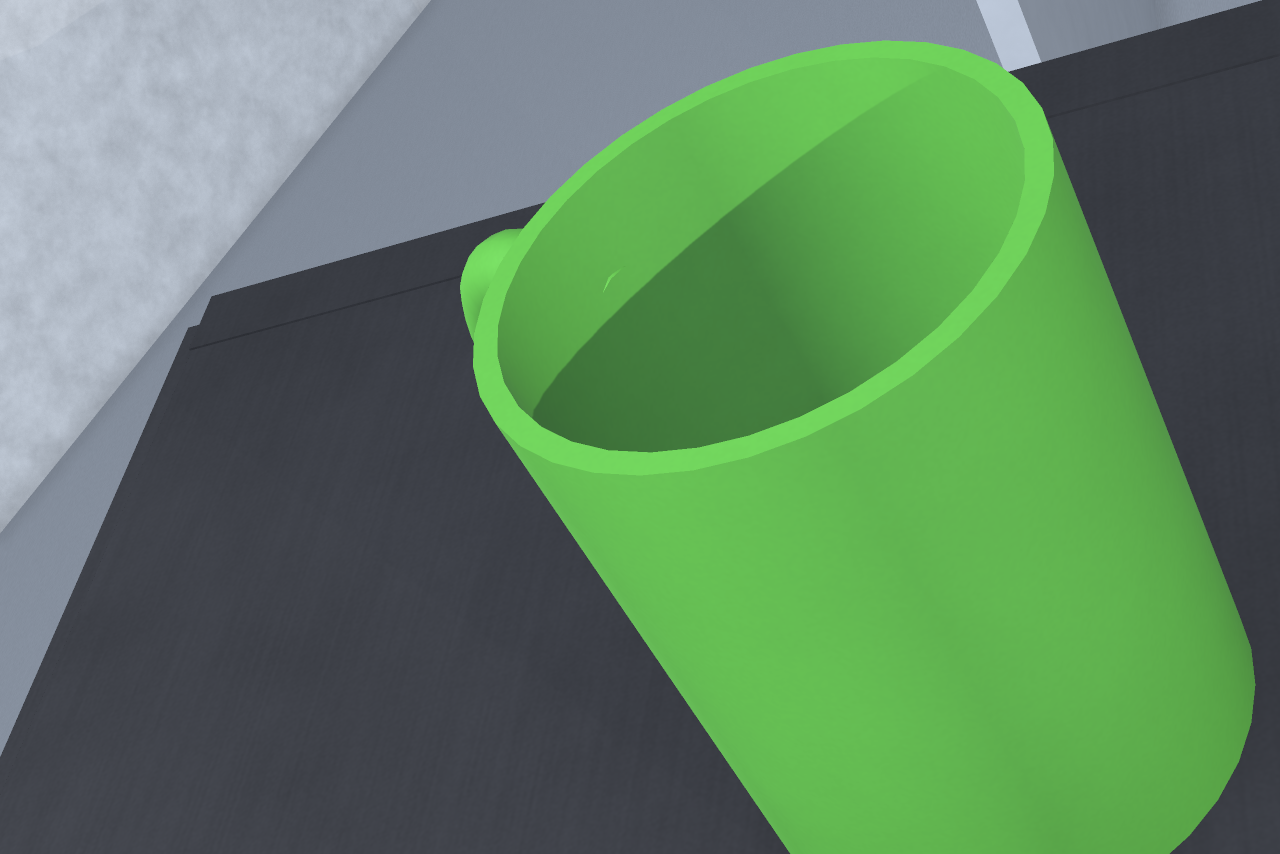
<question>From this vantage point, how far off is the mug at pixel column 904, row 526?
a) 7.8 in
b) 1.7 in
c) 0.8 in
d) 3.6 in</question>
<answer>a</answer>
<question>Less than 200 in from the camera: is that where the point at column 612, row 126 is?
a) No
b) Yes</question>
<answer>b</answer>
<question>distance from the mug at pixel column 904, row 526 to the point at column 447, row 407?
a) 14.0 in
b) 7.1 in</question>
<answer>b</answer>
